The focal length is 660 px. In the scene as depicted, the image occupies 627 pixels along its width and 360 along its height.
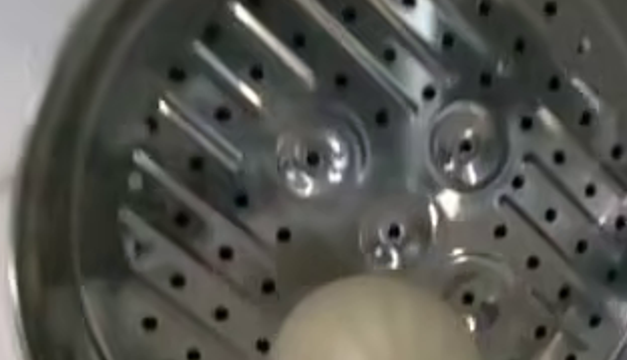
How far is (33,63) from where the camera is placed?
1.328 ft

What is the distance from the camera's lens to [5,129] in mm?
406

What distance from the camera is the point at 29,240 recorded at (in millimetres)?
221

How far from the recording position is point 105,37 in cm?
23.1
